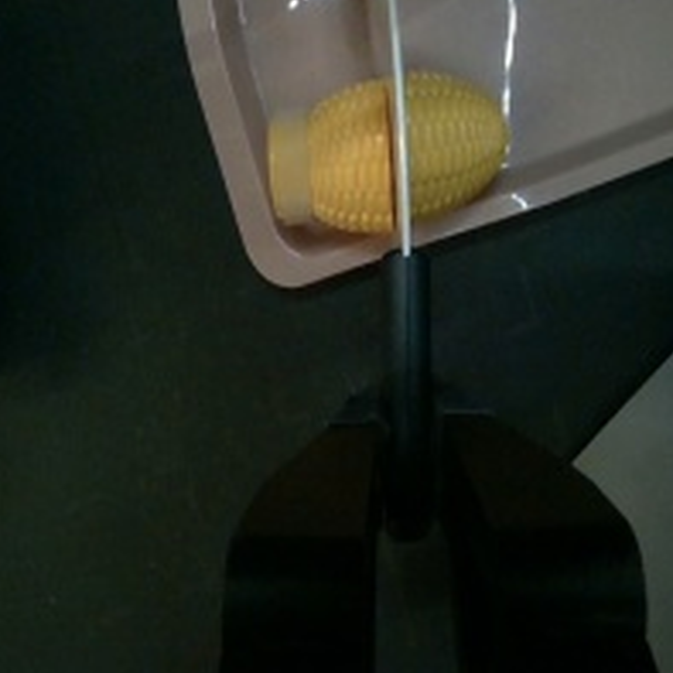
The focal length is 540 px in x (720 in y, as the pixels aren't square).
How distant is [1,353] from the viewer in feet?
0.644

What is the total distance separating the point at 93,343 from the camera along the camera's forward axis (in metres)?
0.192

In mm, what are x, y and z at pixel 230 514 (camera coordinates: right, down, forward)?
(-37, 47, 193)

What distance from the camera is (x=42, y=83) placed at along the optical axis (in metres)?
0.183

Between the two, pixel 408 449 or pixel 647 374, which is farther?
pixel 647 374

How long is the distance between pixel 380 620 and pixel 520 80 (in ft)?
0.467

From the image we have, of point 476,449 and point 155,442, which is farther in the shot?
point 155,442

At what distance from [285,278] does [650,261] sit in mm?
116

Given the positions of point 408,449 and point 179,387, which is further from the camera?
point 179,387

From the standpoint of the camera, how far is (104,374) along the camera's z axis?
0.192 metres

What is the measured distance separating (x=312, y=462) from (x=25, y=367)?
148mm

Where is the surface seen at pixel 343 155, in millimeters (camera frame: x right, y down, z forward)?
(2, -35, 137)

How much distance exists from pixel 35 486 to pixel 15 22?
4.78 inches

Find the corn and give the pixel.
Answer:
(387,155)

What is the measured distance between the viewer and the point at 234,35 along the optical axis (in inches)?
6.49

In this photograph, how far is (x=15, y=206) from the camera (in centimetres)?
18.9

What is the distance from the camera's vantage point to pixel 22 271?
7.55 inches

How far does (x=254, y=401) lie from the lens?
0.187 m
